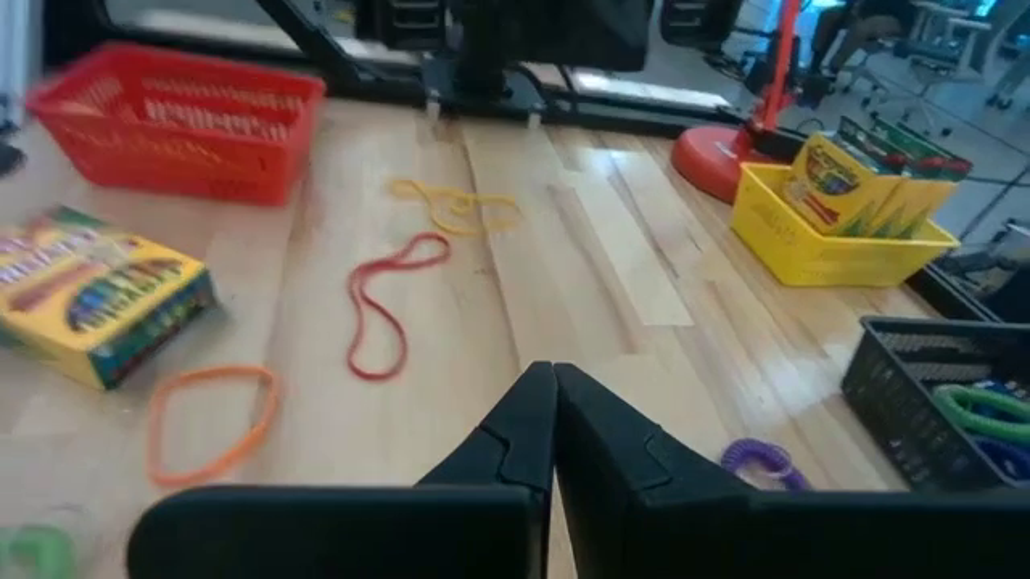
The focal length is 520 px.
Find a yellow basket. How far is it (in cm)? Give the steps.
Pixel: (810, 258)
Endpoints: (734, 206), (912, 273)
Size in the image = sqrt((912 - 734)^2 + (273 - 206)^2) = 190 px
True size ≈ 15.6 cm
Depth = focal length * true size / size in the image = 520 * 15.6 / 190 = 42.7 cm
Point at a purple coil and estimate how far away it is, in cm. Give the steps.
Pixel: (749, 451)
Endpoints: (727, 450), (800, 473)
Size in the image = sqrt((800 - 727)^2 + (473 - 450)^2) = 77 px
True size ≈ 4.2 cm
Depth = focal length * true size / size in the image = 520 * 4.2 / 77 = 28.4 cm
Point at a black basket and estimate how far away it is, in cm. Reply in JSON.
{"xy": [918, 354], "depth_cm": 34.0}
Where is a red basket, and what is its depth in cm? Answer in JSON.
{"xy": [195, 105], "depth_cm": 40.8}
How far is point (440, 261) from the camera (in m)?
0.361
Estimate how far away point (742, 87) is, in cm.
338.6
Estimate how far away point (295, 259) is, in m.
0.332
